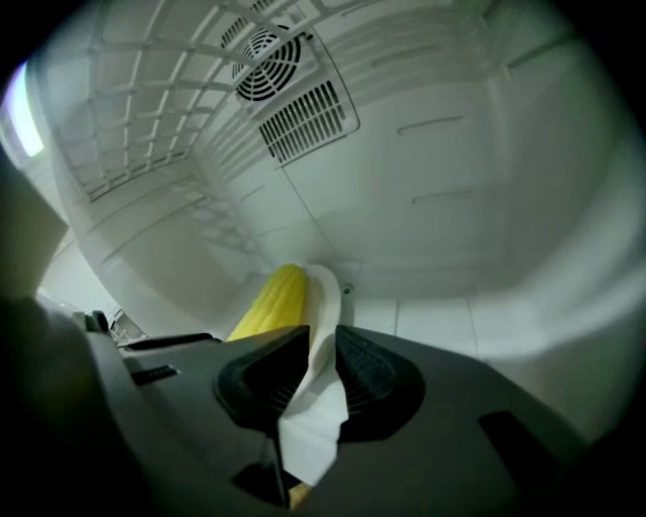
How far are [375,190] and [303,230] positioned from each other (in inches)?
3.86

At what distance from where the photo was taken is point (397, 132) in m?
0.09

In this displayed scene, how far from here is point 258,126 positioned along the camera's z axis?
0.12 metres

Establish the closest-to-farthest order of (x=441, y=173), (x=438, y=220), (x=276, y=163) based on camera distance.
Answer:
1. (x=441, y=173)
2. (x=438, y=220)
3. (x=276, y=163)

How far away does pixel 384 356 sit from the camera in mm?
61

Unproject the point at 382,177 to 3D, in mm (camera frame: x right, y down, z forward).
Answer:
(50, -68, 114)

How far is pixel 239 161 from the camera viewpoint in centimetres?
15.6

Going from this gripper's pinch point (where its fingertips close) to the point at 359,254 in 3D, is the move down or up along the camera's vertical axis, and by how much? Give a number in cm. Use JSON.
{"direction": "up", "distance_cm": 5.6}

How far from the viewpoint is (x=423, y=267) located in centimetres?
13.6

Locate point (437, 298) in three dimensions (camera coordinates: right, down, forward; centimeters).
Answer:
(10.3, 3.6, 11.5)

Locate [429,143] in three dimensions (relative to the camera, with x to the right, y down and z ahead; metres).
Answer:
(0.079, -0.084, 0.083)

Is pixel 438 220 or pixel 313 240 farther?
pixel 313 240

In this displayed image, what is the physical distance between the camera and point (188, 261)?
16.9cm

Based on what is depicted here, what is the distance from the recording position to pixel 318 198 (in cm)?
15.2

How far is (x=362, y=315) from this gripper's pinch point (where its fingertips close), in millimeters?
55

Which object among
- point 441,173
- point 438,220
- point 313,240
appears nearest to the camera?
point 441,173

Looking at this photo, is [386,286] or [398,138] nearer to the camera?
[398,138]

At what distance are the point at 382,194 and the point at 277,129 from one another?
120 millimetres

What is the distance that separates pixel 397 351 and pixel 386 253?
109 millimetres

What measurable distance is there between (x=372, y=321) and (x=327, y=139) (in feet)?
0.55

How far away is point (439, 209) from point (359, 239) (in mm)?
82

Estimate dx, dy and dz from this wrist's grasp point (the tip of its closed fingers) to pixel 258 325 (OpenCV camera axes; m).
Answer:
(-0.046, 0.004, 0.009)

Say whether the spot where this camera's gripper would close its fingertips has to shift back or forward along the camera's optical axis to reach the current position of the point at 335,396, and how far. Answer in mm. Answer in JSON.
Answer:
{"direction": "back", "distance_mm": 19}

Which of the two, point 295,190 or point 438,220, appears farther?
point 295,190

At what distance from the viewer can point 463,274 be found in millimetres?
108

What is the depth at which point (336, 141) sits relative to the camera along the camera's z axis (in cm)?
11.1

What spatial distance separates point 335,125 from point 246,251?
0.23 meters
